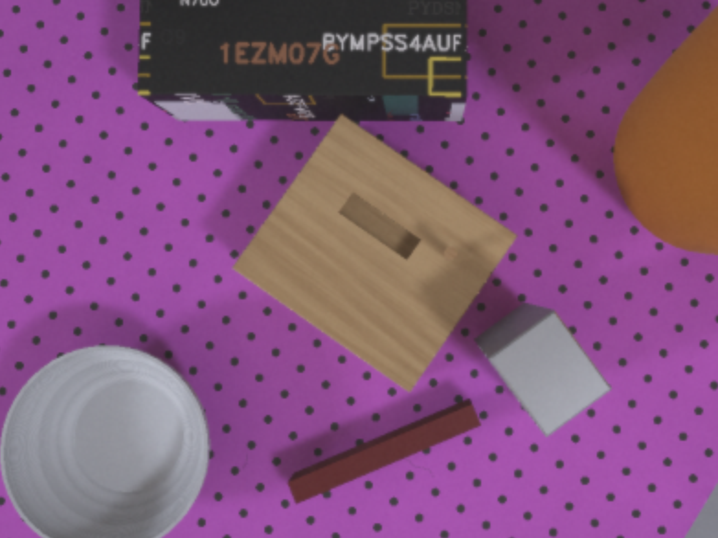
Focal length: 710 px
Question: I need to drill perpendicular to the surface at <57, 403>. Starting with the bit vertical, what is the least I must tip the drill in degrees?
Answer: 46°

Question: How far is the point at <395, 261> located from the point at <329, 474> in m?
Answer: 0.103 metres

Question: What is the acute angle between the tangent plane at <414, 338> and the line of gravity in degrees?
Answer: 90°

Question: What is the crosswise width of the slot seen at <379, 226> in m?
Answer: 0.011 metres

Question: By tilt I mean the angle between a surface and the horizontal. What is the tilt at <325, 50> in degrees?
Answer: 0°

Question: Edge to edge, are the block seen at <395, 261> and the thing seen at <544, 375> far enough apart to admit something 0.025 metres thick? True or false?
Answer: false

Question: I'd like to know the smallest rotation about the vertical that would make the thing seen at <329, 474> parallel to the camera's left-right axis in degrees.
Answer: 23°

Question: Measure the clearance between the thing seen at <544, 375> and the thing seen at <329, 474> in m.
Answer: 0.018 metres

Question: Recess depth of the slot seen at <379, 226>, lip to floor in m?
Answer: 0.008 metres

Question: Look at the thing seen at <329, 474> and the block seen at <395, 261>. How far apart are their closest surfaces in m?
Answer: 0.018 metres

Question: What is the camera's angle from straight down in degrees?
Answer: 5°

